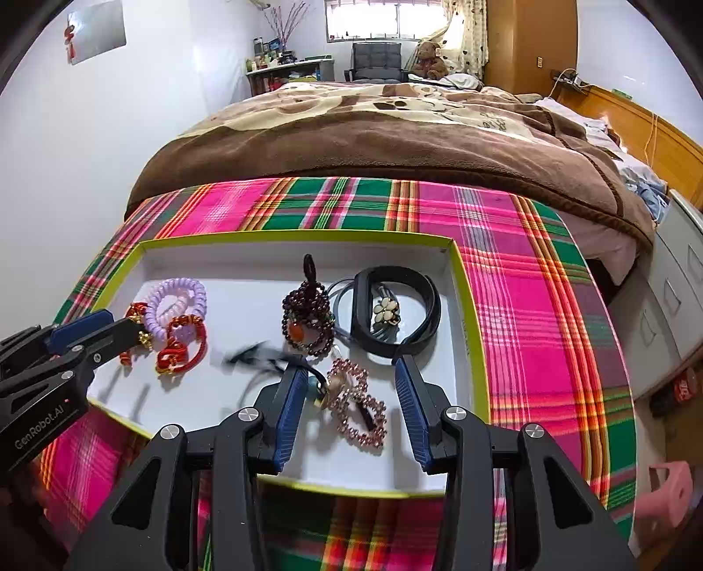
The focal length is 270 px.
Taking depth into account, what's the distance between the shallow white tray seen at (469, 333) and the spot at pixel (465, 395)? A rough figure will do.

Straight line: 3 centimeters.

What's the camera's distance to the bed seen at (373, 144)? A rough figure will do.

About 55 centimeters.

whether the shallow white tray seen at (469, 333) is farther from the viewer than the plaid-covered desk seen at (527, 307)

No

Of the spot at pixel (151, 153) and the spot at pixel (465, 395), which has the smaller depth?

The spot at pixel (465, 395), I think.

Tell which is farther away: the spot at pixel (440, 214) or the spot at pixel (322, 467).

Probably the spot at pixel (440, 214).

